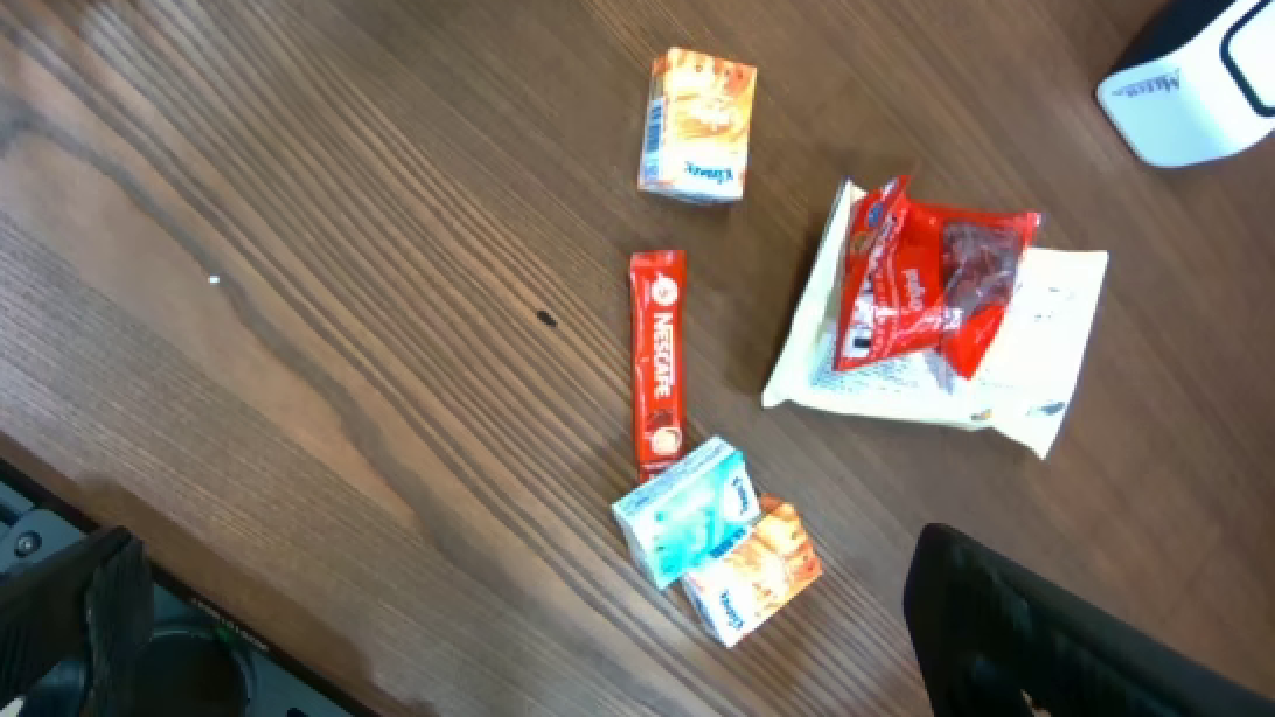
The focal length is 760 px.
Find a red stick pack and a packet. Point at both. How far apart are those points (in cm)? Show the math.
Red stick pack: at (655, 265), depth ≈ 41.4 cm
Packet: at (697, 134), depth ≈ 39.9 cm
Difference across the image ≈ 7.1 cm
Depth difference = 41.4 − 39.9 = 1.5 cm
Straight-line distance = √(difference across the image² + depth difference²) = √(7.1² + 1.5²) = 7.3 cm
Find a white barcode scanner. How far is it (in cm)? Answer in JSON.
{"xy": [1189, 87], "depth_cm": 47.5}
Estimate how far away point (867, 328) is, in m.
0.386
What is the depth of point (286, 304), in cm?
36.8
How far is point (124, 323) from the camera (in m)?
0.348
